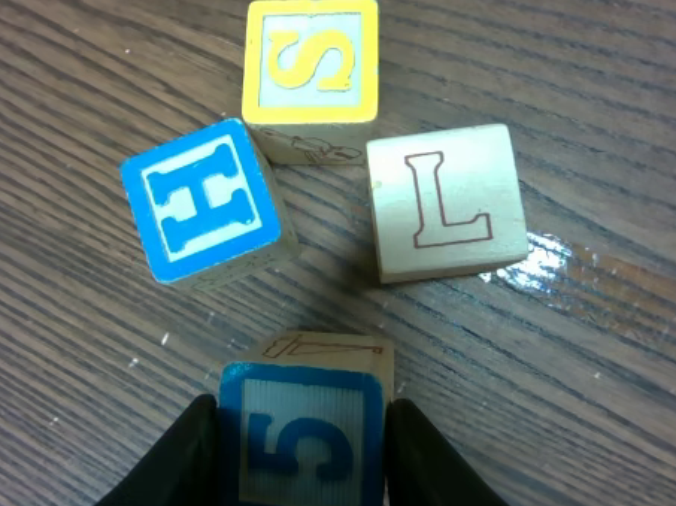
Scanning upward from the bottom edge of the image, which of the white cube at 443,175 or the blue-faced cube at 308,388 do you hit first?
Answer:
the blue-faced cube
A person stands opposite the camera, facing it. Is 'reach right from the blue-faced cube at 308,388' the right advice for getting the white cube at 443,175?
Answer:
no
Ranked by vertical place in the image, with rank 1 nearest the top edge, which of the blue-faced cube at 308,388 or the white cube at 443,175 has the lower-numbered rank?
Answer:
the white cube
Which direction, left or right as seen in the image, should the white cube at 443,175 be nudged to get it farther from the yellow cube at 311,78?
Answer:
right
